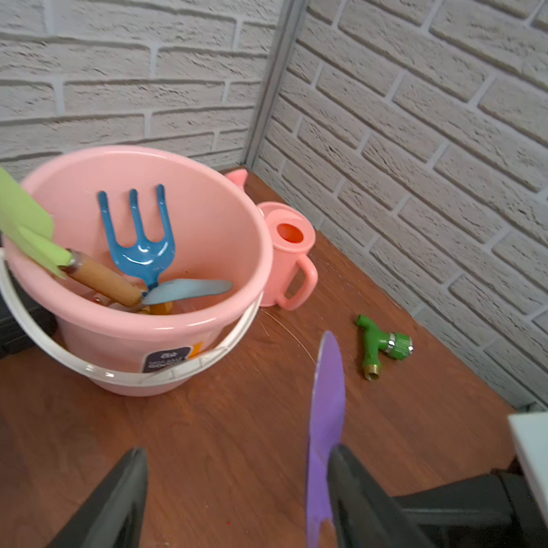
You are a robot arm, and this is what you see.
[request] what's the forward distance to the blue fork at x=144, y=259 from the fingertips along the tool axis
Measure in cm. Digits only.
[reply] 25.9
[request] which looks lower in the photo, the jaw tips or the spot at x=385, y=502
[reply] the spot at x=385, y=502
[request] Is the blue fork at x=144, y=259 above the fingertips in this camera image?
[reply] yes
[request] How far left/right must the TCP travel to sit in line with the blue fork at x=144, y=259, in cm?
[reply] left: 10.9
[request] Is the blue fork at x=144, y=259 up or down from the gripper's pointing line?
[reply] down
